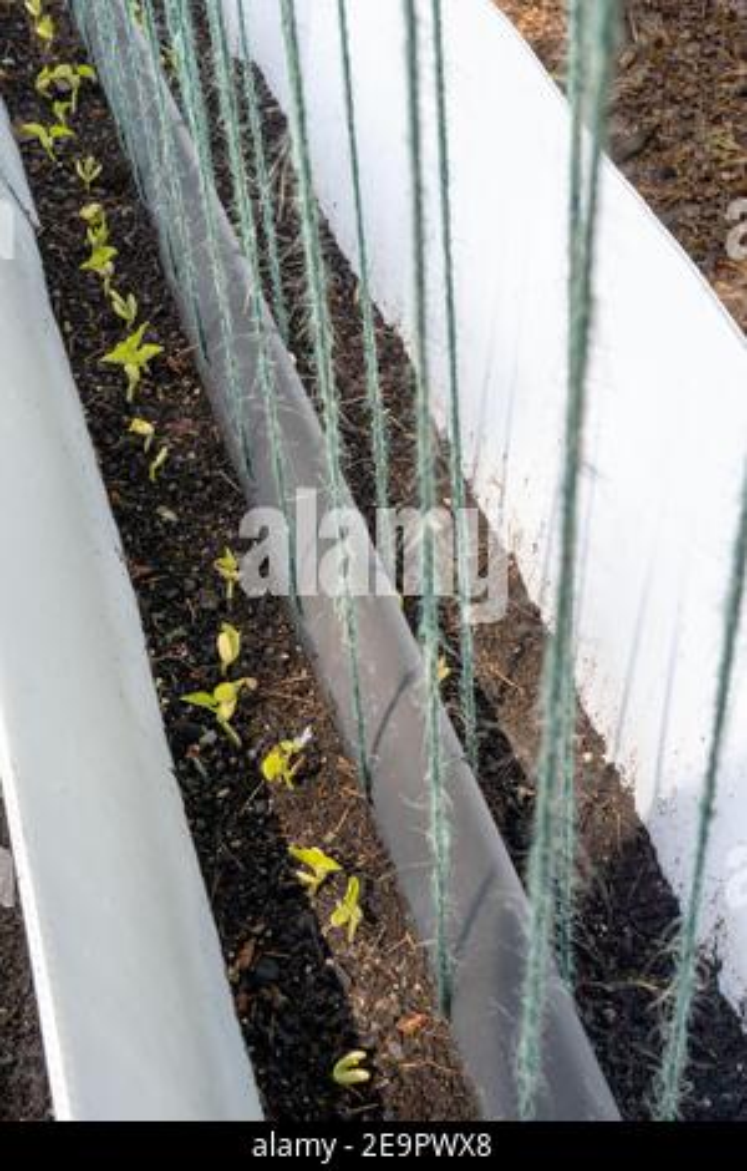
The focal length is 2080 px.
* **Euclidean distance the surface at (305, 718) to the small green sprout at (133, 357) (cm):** 27.5
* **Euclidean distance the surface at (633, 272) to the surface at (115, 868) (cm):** 40.0
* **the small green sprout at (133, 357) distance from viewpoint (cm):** 127.5
